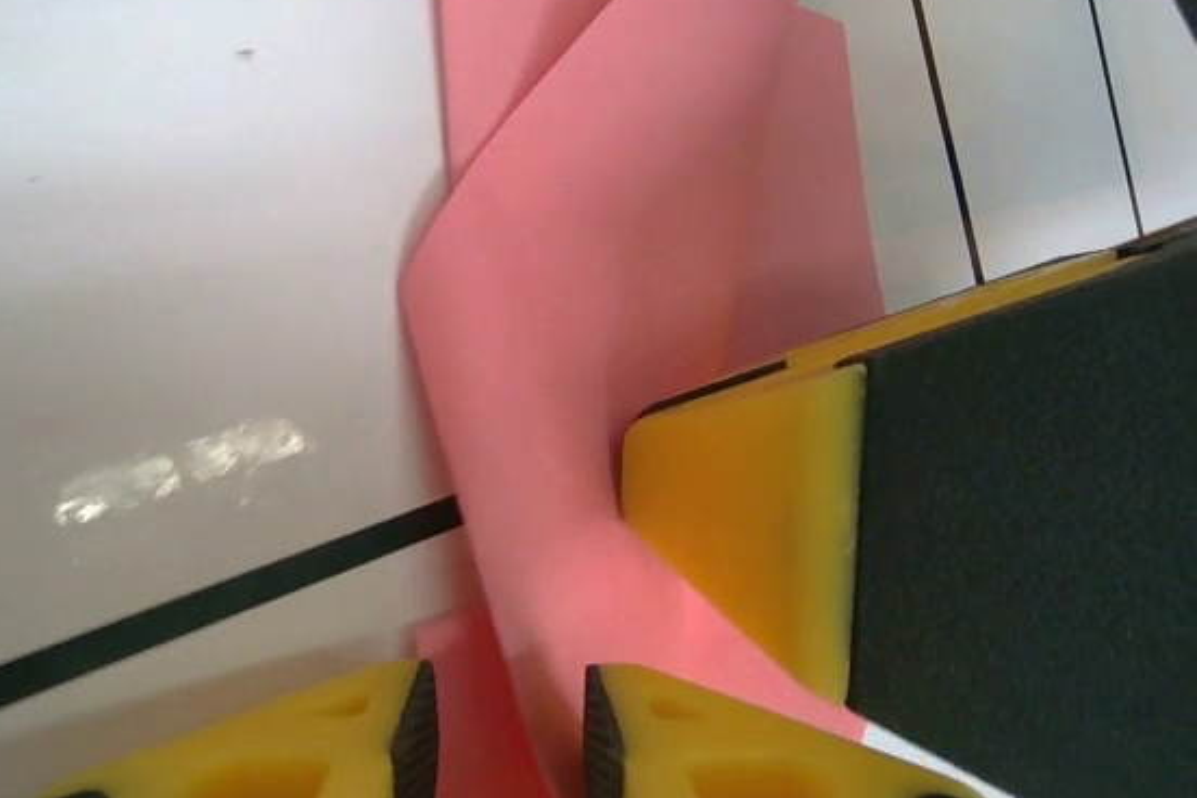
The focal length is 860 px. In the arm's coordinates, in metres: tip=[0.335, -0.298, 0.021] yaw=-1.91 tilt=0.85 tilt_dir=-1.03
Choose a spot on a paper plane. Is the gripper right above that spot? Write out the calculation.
Paper plane: pixel (634, 254)
Where the gripper would land: (452, 684)
Offset right in the image ≈ 0.028 m
Offset up in the image ≈ 0.058 m
Image right, in the arm's axes = (cos(yaw), sin(yaw)) = (cos(-1.91), sin(-1.91)) = (-0.333, -0.943)
Image up, in the arm's axes = (-sin(yaw), cos(yaw)) = (0.943, -0.333)
Move = offset right · image right + offset up · image up = 0.028 · (-0.333, -0.943) + 0.058 · (0.943, -0.333) = (0.045, -0.046) m
New position = tip + move = (0.335, -0.298) + (0.045, -0.046) = (0.380, -0.344) m
Distance to move = √(0.045² + (-0.046)²) = 0.064 m
Lined up (within 0.02 m)? 0.064 ≥ 0.02, so no
